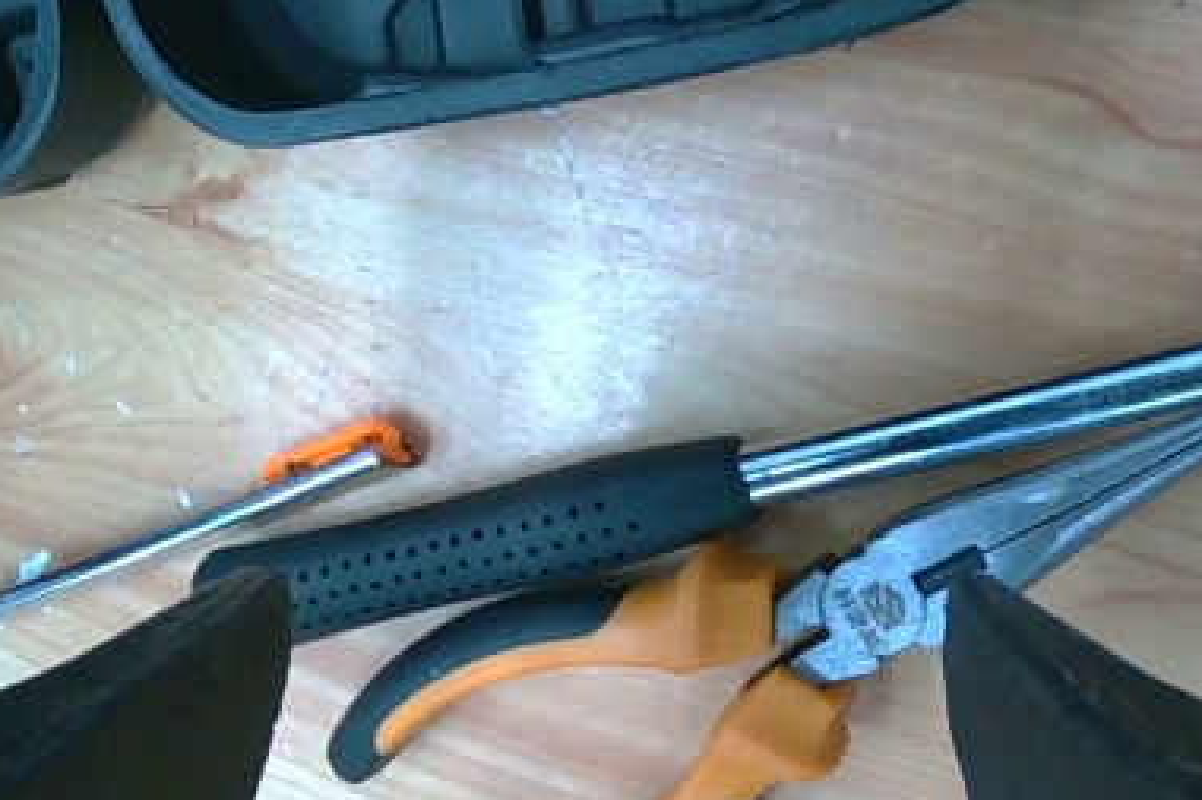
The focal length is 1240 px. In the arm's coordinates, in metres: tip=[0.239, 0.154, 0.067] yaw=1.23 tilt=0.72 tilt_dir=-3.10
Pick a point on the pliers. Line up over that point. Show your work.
Pliers: at (858, 608)
Where the gripper would land: (706, 518)
Offset right in the picture ≈ 0.023 m
Offset up in the picture ≈ -0.012 m
Picture right, in the arm's axes = (cos(yaw), sin(yaw)) = (cos(1.23), sin(1.23)) = (0.334, 0.942)
Picture up, in the arm's axes = (-sin(yaw), cos(yaw)) = (-0.942, 0.334)
Move = offset right × picture right + offset up × picture up = 0.023 × (0.334, 0.942) + (-0.012) × (-0.942, 0.334) = (0.019, 0.018) m
New position = tip + move = (0.239, 0.154) + (0.019, 0.018) = (0.258, 0.172) m
Distance to move = √(0.019² + 0.018²) = 0.026 m
Lined up to begin with (within 0.02 m)? 0.026 ≥ 0.02, so no
